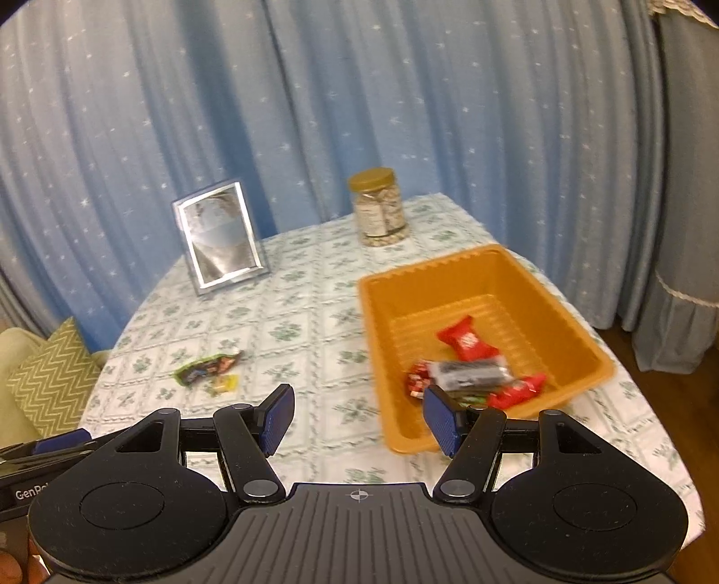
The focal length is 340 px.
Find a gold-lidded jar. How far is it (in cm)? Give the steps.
Pixel: (379, 207)
Edges: (354, 212), (401, 201)
Size in pixels = √((401 − 354)² + (212 − 201)²) = 48 px
Real size ≈ 9.6 cm
Depth = focal length × real size / size in pixels = 340 × 9.6 / 48 = 68.0 cm
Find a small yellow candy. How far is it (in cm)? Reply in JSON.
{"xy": [224, 382], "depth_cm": 44.8}
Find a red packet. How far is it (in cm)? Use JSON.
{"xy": [468, 342], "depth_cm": 36.3}
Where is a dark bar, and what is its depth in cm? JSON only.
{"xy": [472, 373], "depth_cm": 32.7}
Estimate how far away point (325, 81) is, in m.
0.723
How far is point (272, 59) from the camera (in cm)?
63.1
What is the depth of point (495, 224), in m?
1.016
